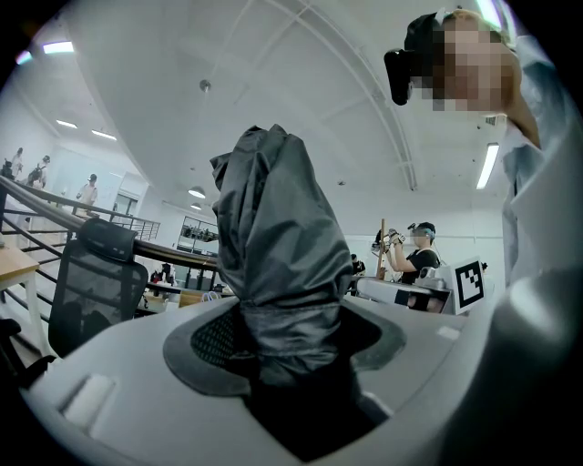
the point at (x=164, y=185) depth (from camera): 4.22 m
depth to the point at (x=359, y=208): 4.03 m
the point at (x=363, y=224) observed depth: 3.87 m
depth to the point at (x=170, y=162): 3.42 m
